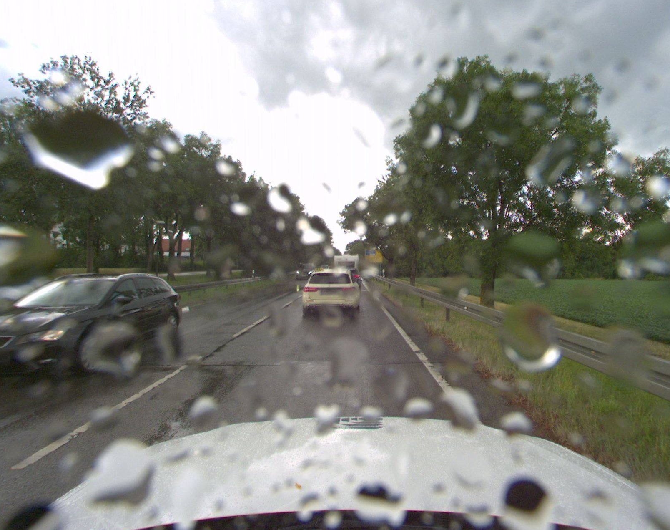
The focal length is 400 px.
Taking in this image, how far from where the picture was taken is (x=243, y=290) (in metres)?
26.3

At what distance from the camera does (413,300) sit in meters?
16.5

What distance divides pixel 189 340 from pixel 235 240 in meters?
36.5

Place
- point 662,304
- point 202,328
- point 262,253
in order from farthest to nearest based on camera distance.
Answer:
point 262,253 → point 662,304 → point 202,328

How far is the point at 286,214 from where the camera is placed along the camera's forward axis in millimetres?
44102

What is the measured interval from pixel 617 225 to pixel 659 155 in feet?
8.73

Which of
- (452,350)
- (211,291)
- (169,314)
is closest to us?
(452,350)

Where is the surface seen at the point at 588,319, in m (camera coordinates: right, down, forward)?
(12.49, 2.64, 19.70)

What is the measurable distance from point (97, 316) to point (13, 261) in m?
75.7

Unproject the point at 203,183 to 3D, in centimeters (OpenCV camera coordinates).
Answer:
(-1133, -686, 3501)

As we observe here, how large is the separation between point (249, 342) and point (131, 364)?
2230mm

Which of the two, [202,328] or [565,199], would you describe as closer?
[202,328]

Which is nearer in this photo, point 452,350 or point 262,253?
point 452,350

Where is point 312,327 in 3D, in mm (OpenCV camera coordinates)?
(-558, 1553, 10143)

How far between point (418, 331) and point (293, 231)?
152 ft

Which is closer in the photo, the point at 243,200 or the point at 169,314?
the point at 169,314

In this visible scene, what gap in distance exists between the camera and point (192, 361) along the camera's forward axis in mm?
6673

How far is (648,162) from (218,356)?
15.2 metres

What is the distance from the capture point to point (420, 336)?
8.87 meters

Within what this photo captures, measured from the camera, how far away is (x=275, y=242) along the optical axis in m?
48.6

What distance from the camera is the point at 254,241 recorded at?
144ft

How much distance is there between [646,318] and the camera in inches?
763

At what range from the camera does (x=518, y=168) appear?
13.7m
